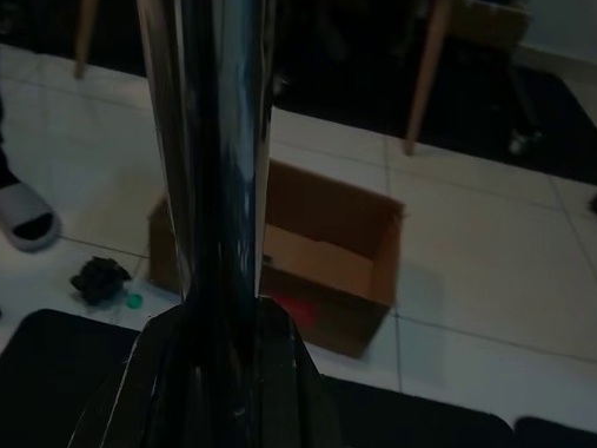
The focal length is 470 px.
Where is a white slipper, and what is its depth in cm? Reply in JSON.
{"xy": [17, 204], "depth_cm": 89.3}
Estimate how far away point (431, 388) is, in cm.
84.1
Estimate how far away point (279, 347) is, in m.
0.082
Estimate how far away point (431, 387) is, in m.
0.843
